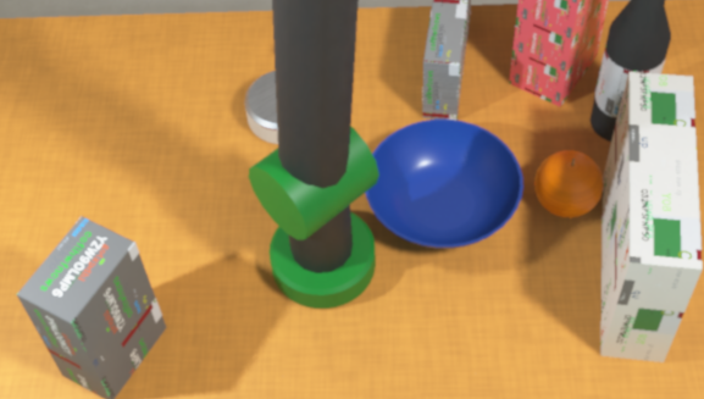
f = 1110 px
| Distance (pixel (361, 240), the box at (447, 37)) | 240 mm |
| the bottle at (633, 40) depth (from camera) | 1072 mm |
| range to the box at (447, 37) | 1165 mm |
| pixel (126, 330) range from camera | 1008 mm |
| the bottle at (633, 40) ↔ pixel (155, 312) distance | 525 mm |
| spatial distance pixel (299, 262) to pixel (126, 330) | 177 mm |
